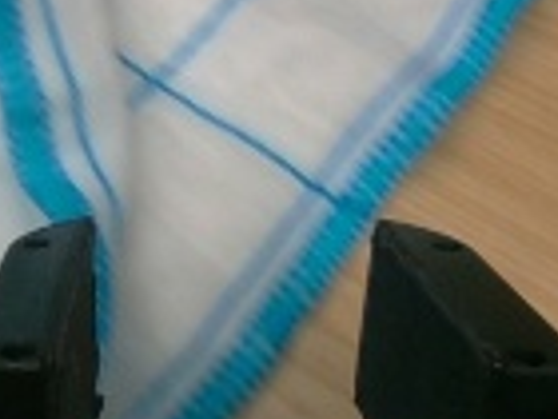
Q: what is the distance from camera to the point at (344, 261) minus the distance to the point at (380, 389)
Round it.
A: 6 centimetres.
Q: The point at (237, 133) nearer to the lens than the point at (145, 333)?
A: No.
Q: What is the distance between the point at (113, 177) and the point at (153, 189), measured point to point? Round it.
A: 1 centimetre.
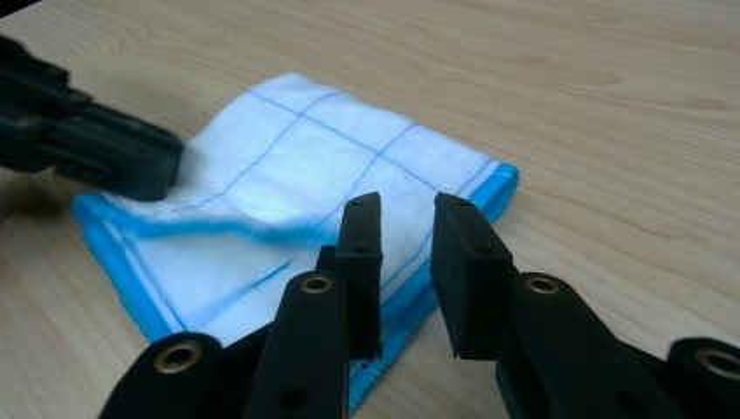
Q: what is the distance from camera to the point at (25, 180) minus the distance to the point at (123, 353)
Round it.
A: 7 centimetres.
Q: What is the distance between the point at (309, 236) and the point at (548, 257), measured point to point? Round it.
A: 10 centimetres.
